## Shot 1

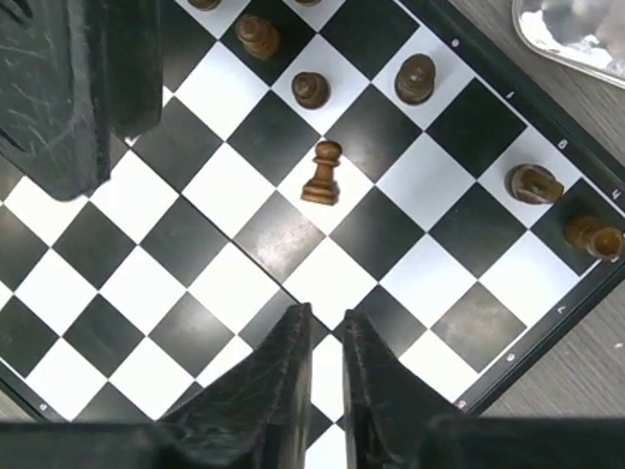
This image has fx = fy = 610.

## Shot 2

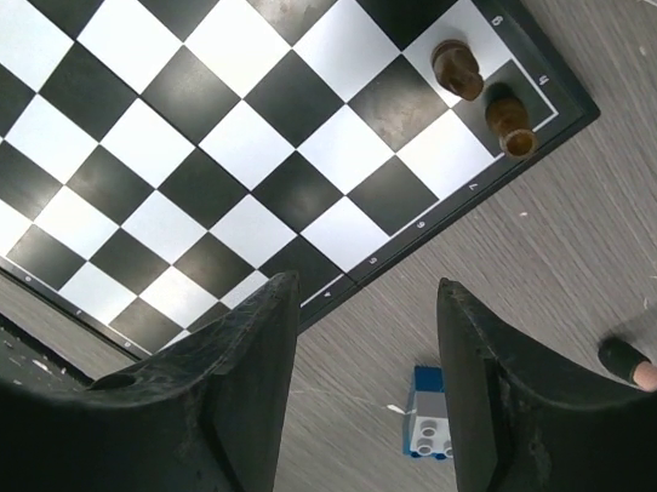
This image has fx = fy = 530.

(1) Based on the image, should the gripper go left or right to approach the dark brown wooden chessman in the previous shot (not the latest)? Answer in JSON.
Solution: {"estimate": "right"}
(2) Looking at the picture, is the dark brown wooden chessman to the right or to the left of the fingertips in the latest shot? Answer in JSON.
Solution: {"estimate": "right"}
